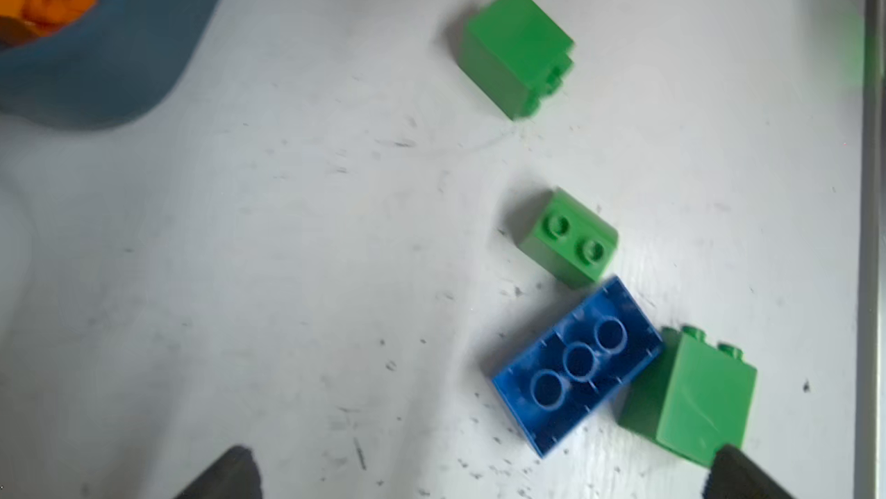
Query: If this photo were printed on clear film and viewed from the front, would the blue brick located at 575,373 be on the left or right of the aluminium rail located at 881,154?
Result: left
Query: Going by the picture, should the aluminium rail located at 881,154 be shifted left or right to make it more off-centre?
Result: right
